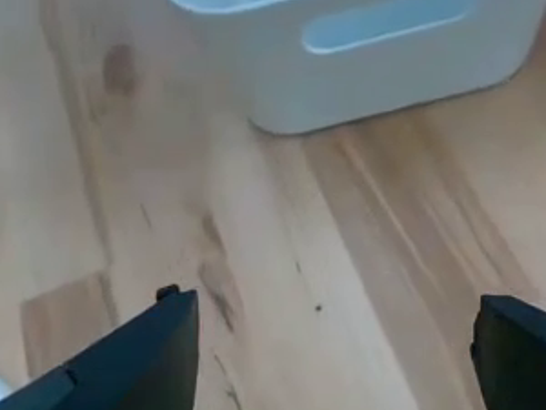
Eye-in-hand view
The photo places point x=30, y=265 at a depth of 252 mm.
The photo places point x=350, y=77 at a depth of 217 mm.
The photo places point x=459, y=223 at a depth of 218 mm.
The photo places point x=179, y=172 at a depth of 257 mm.
The photo places point x=108, y=297 at a depth of 236 mm.
The photo places point x=230, y=221 at a depth of 240 mm.
In camera coordinates, point x=173, y=369 has a depth of 88 mm.
